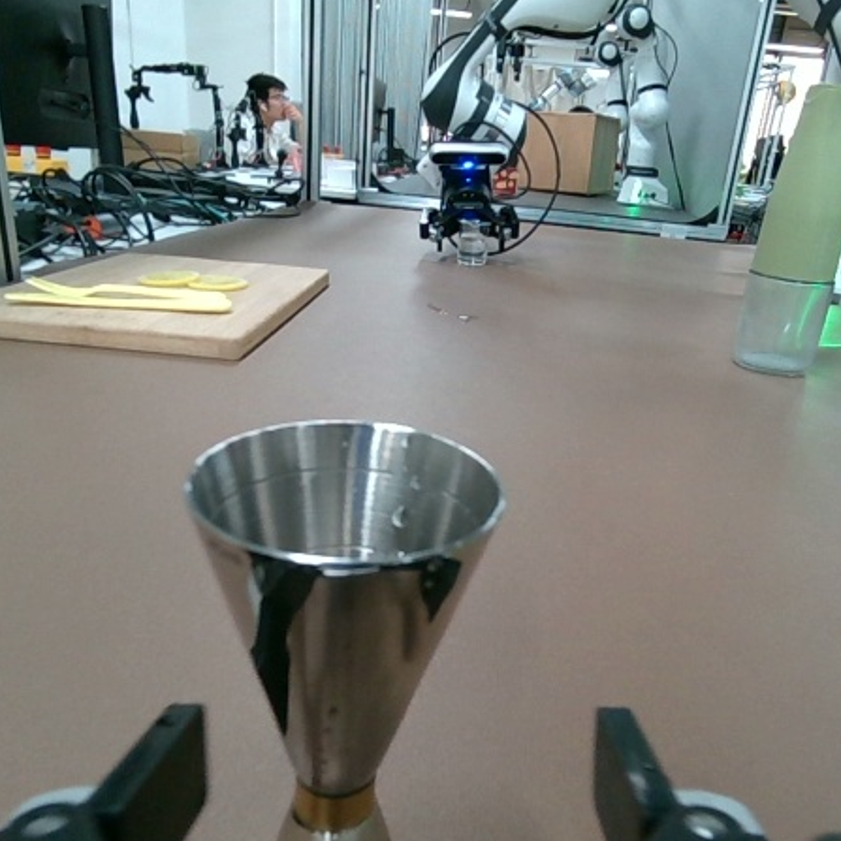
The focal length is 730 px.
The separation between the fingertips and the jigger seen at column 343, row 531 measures 0.061 metres.
